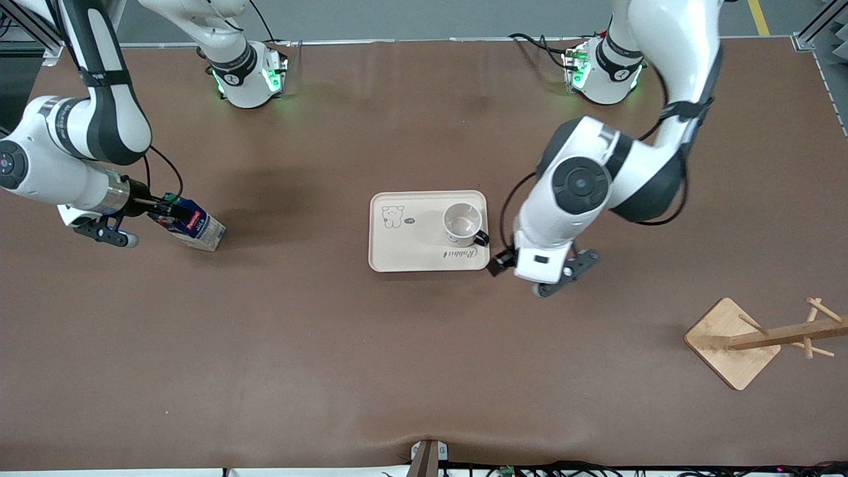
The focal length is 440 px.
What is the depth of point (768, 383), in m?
0.988
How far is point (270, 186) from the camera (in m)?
1.196
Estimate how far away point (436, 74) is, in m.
1.301
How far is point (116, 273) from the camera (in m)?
1.117
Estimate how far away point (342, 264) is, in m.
1.113
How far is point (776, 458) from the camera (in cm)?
92.8
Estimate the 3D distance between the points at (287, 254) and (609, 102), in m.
0.987
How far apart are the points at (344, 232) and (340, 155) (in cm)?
23.6
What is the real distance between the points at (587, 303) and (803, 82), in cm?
97.6
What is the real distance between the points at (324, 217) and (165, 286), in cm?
43.2
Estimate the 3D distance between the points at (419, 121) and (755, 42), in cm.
107.2
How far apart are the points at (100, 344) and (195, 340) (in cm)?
22.6
